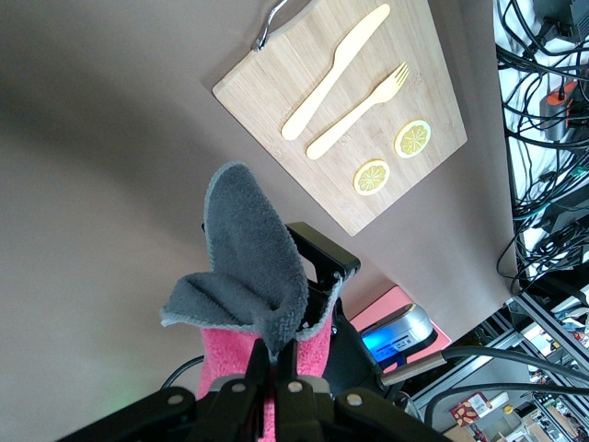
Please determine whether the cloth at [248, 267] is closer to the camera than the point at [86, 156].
Yes.
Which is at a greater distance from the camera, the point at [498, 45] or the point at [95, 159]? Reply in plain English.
Of the point at [498, 45] and the point at [95, 159], the one with the larger depth is the point at [498, 45].
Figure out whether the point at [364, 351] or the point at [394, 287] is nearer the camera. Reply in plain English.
When the point at [394, 287] and the point at [364, 351] are compared by distance to the camera, the closer is the point at [364, 351].
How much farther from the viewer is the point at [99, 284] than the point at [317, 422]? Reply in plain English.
The point at [99, 284] sits deeper in the scene than the point at [317, 422], by 371 mm.
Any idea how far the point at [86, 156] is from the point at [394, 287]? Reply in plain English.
Taking depth into account, the point at [86, 156] and the point at [394, 287] are 660 mm apart.
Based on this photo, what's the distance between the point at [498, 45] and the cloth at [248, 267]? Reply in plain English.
Between the point at [498, 45] and the cloth at [248, 267], the distance is 511 mm.
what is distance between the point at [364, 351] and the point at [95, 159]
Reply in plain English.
The point at [364, 351] and the point at [95, 159] sit about 324 mm from each other.
